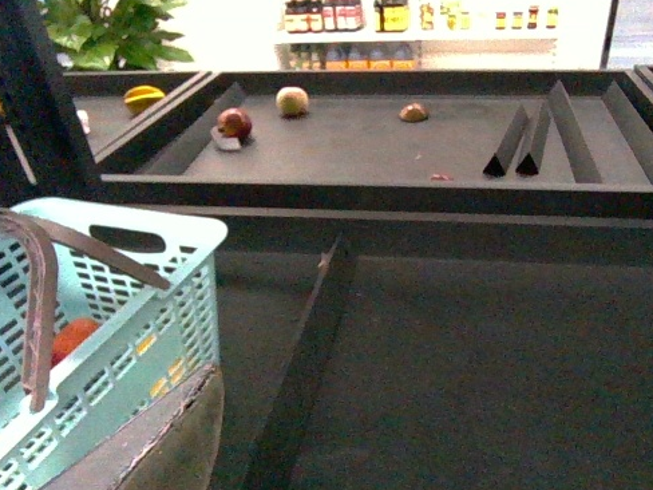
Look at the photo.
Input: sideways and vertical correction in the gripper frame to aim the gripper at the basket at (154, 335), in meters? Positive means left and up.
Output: 0.227, -0.223
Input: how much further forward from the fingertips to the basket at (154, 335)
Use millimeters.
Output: 303
